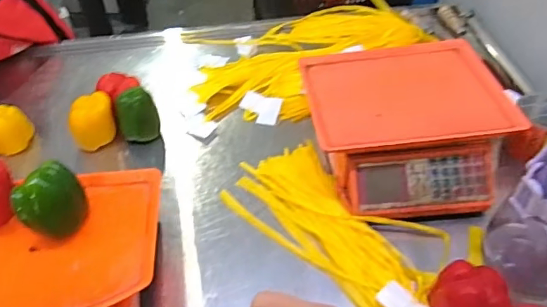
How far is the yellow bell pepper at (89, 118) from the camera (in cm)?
91.3
